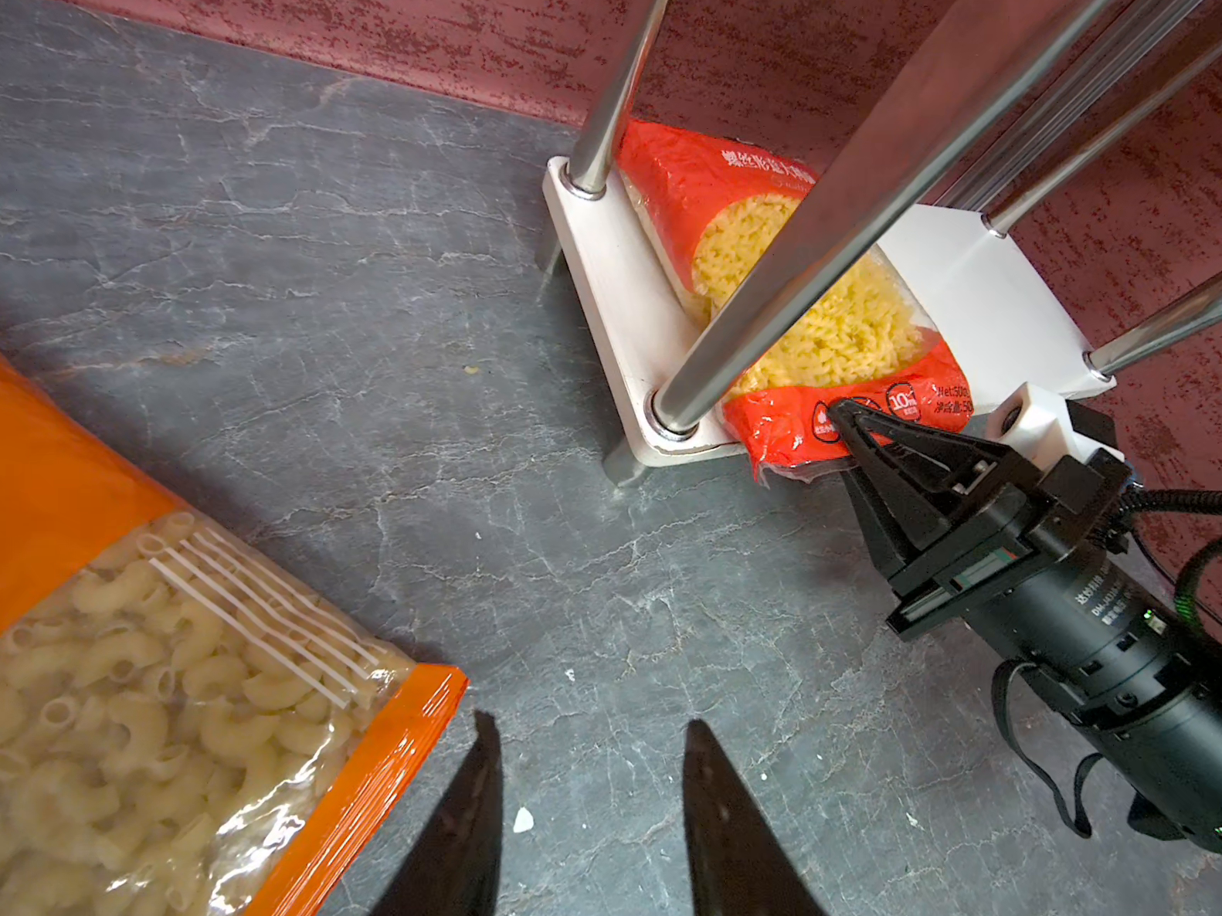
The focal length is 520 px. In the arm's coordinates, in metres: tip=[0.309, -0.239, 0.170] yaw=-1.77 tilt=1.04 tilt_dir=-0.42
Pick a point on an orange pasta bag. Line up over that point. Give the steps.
Orange pasta bag: at (144, 739)
Where the gripper would land: (459, 775)
Gap right in the picture ≈ -0.106 m
Gap up in the picture ≈ 0.008 m
Picture right, in the arm's axes = (cos(yaw), sin(yaw)) = (cos(-1.77), sin(-1.77)) = (-0.198, -0.980)
Picture up, in the arm's axes = (-sin(yaw), cos(yaw)) = (0.980, -0.198)
Move = gap right × picture right + gap up × picture up = -0.106 × (-0.198, -0.980) + 0.008 × (0.980, -0.198) = (0.029, 0.102) m
Goal = tip + move = (0.309, -0.239) + (0.029, 0.102) = (0.338, -0.137) m
Length of the move = √(0.029² + 0.102²) = 0.106 m
Lined up before the move (within 0.02 m)? 0.106 ≥ 0.02, so no
